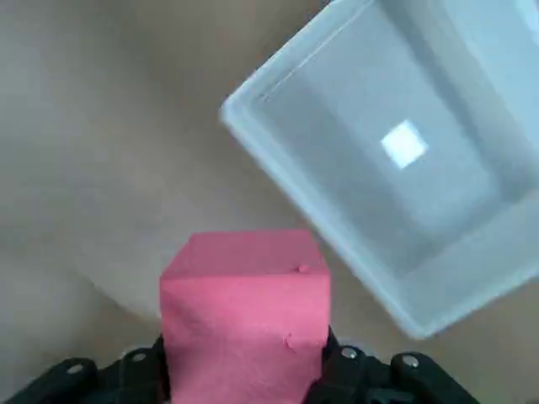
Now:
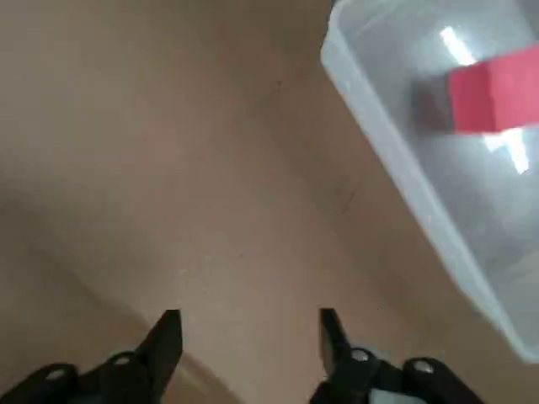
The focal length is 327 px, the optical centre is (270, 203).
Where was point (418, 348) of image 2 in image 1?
[354, 335]
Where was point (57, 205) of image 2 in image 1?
[65, 239]
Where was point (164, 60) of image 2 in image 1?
[126, 130]
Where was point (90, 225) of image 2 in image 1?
[90, 252]
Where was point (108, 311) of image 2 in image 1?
[112, 312]
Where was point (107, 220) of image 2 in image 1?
[102, 248]
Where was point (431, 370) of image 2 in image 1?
on the gripper
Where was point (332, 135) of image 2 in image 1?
[261, 177]
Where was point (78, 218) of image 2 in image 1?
[81, 247]
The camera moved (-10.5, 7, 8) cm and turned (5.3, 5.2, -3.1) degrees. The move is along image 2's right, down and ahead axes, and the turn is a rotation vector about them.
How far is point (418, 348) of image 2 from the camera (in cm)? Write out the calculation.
Match in image 1: (354, 335)
Lens distortion: small
With the camera's turn undone = (354, 335) rotated by (-5.3, -5.2, 3.1) degrees = (318, 373)
Disparity in x = 318 - 418 = -100 px
Pixels from centre = 318 - 270 = 48 px
Depth = (focal length * move right - pixels from centre * move ahead) / disparity = (327 * (-10.5) - 48 * 8) / (-100) = (-3433.5 - 384) / (-100) = -3817.5 / (-100) = 38.2 cm
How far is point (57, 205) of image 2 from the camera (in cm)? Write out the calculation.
Match in image 1: (65, 239)
Lens distortion: small
With the camera's turn undone = (65, 239) rotated by (-5.3, -5.2, 3.1) degrees = (15, 260)
Disparity in y = 260 - 205 = 55 px
Pixels from centre = 260 - 203 = 57 px
Depth = (focal length * move down - pixels from centre * move ahead) / disparity = (327 * 7 - 57 * 8) / 55 = (2289 - 456) / 55 = 1833 / 55 = 33.3 cm
